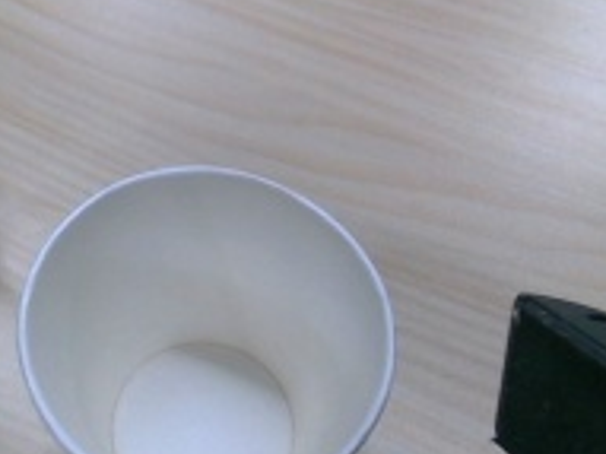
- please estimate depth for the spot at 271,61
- Estimated at 0.277 m.
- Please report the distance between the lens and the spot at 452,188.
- I'd say 0.253 m.
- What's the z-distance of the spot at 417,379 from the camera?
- The camera is 0.214 m from the spot at 417,379.
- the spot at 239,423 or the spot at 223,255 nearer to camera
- Looks like the spot at 223,255.
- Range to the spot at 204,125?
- I'd estimate 0.257 m.
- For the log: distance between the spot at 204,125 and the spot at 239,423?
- Close to 0.113 m.
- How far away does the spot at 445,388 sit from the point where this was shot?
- Somewhere near 0.213 m.
